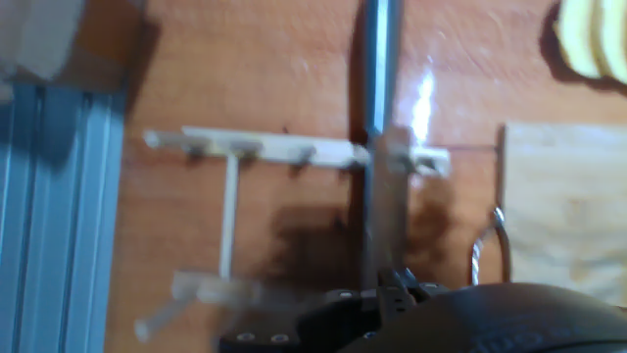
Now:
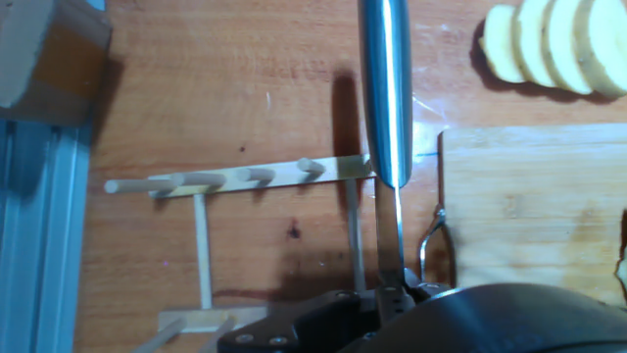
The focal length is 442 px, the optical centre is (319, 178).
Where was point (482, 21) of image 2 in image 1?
[556, 3]
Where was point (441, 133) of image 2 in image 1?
[503, 126]
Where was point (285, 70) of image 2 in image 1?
[334, 44]
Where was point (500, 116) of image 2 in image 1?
[568, 110]
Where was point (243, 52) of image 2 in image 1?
[291, 22]
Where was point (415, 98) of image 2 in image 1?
[477, 85]
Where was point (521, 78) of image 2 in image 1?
[598, 72]
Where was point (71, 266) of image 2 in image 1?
[101, 238]
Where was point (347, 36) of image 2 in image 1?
[406, 11]
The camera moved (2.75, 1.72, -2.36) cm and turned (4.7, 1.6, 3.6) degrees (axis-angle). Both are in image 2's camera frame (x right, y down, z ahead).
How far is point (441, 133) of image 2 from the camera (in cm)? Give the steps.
In image 1: (503, 126)
Lens distortion: small
Without the rotation = (503, 126) rotated by (-4.7, -1.6, -3.6) degrees = (485, 152)
Parallax in x = 485 - 441 = 44 px
Pixels from centre = 485 - 319 = 166 px
Depth = (focal length · move right - pixels from centre · move ahead) / parallax = (442 · 2.75 - 166 · (-2.36)) / 44 = (1215.5 - (-391.76)) / 44 = 1607.26 / 44 = 36.5 cm
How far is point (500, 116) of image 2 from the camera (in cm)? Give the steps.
In image 1: (568, 110)
Lens distortion: small
Without the rotation = (568, 110) rotated by (-4.7, -1.6, -3.6) degrees = (546, 133)
Parallax in x = 546 - 500 = 46 px
Pixels from centre = 546 - 319 = 227 px
Depth = (focal length · move right - pixels from centre · move ahead) / parallax = (442 · 2.75 - 227 · (-2.36)) / 46 = (1215.5 - (-535.72)) / 46 = 1751.22 / 46 = 38.1 cm
